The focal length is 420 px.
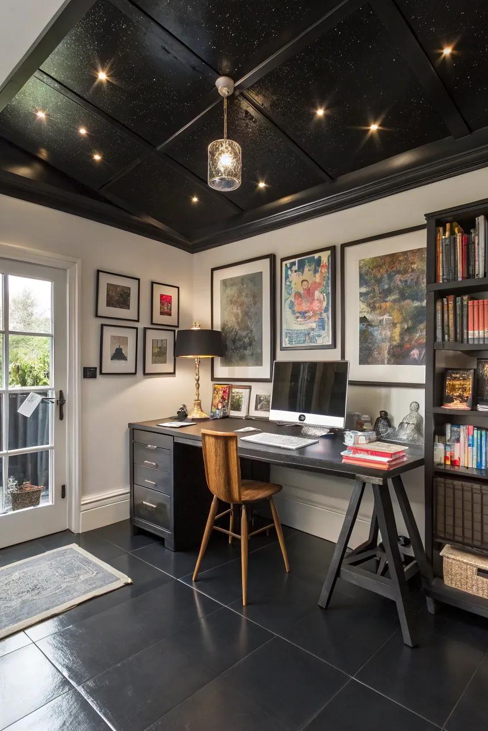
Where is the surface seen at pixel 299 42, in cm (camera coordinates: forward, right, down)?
(183, 25, -148)

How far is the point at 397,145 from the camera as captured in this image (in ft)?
8.03

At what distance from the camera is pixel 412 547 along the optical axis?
2293 mm

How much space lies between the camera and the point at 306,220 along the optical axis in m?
3.11

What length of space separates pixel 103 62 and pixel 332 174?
155 centimetres

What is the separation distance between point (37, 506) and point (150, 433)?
37.1 inches

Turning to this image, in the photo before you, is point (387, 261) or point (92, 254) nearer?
point (387, 261)

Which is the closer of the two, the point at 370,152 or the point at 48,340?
the point at 370,152

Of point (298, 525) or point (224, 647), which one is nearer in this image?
point (224, 647)

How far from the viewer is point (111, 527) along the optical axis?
3261 mm

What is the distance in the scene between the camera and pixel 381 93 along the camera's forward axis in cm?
208

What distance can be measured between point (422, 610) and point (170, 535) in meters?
1.54

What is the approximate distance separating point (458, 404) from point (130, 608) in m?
1.96

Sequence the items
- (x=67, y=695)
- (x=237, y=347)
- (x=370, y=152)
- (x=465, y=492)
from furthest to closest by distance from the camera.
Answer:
(x=237, y=347) > (x=370, y=152) > (x=465, y=492) > (x=67, y=695)

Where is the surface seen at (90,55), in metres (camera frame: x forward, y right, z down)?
(1.99, -0.77, -1.55)

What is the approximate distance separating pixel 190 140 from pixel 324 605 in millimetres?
2768

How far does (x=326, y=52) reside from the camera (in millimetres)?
1880

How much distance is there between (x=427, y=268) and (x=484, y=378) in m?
0.63

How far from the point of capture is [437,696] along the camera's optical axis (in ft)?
5.36

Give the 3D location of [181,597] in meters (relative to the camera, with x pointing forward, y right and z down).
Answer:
(2.29, -0.33, 1.23)

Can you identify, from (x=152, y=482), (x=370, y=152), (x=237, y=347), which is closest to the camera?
(x=370, y=152)

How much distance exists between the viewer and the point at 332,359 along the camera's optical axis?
296cm

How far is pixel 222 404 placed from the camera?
3604 millimetres
